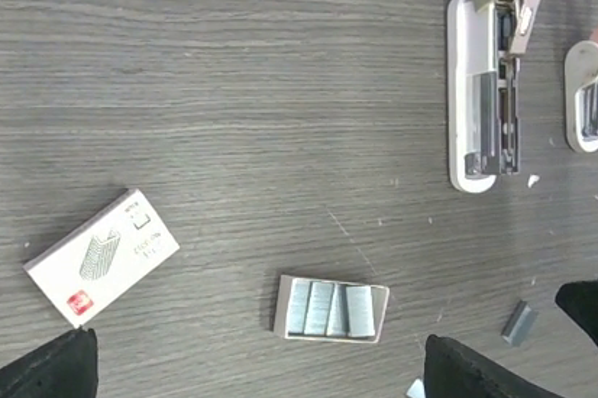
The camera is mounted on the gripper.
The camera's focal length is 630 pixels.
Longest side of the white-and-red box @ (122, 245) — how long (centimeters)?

Roughly 5.3 cm.

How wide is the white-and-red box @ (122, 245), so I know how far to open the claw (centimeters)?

Around 3.1 cm, I'd say.

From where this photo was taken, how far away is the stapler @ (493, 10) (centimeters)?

Its depth is about 30.8 cm.

